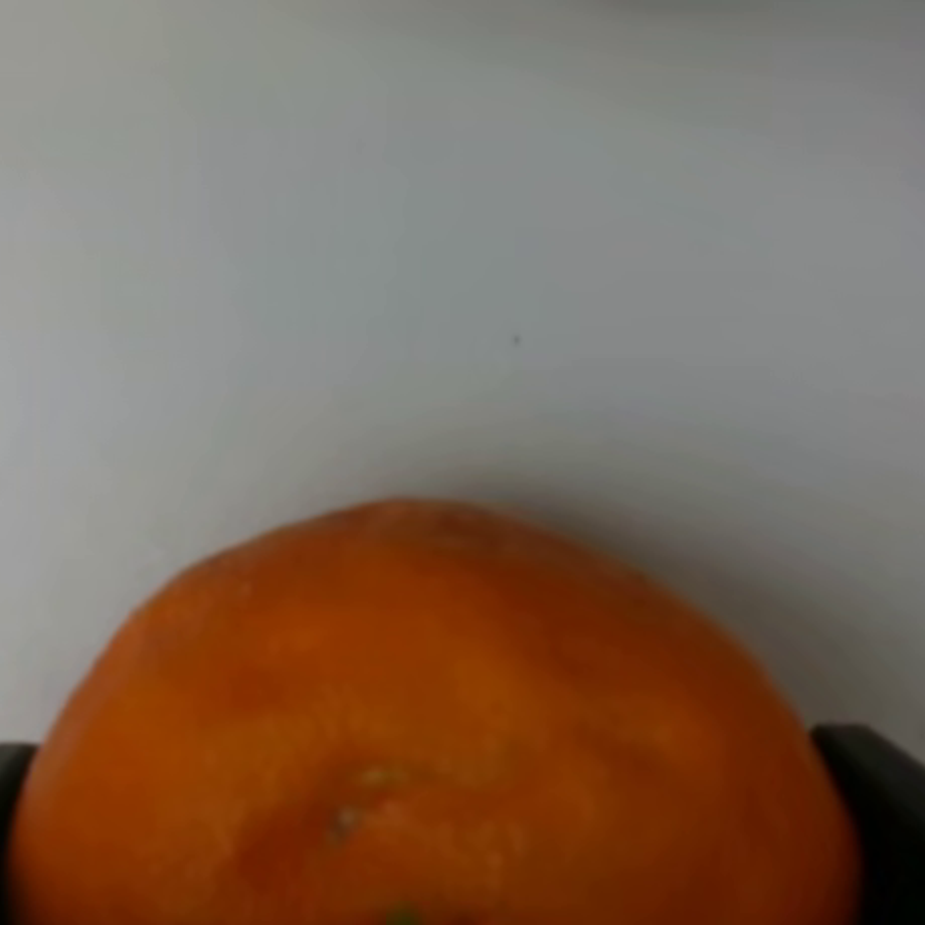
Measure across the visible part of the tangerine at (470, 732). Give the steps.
True size ≈ 6.1 cm
Edges: (53, 732), (803, 732)
Size in the image = 803 − 53 = 750 px
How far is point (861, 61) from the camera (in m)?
0.14
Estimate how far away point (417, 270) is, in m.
0.15
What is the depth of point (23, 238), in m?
0.15
